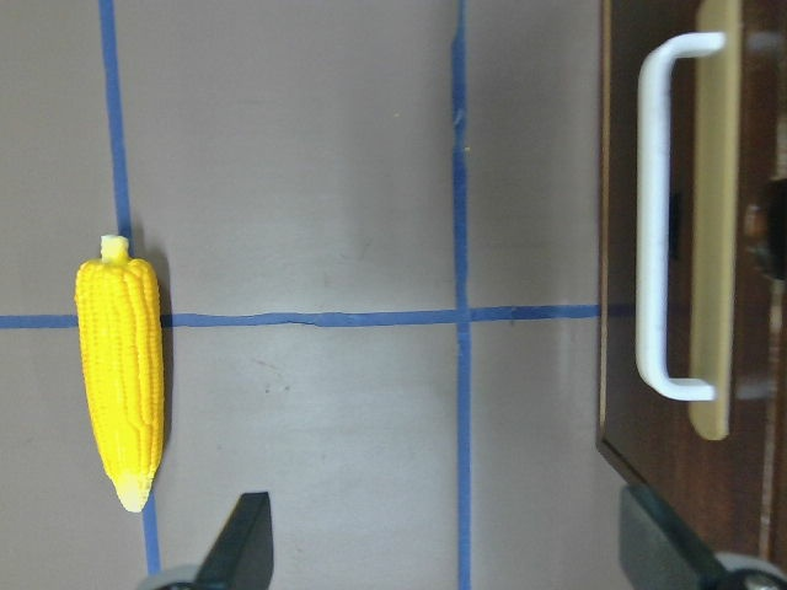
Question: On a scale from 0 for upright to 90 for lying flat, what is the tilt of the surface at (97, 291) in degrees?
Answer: 74 degrees.

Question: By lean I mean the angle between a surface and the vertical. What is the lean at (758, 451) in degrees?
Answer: 3 degrees.

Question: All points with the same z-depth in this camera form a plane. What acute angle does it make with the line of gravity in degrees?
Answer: 82 degrees.

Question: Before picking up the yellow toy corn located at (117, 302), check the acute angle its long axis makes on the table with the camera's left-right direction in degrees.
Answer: 90 degrees.

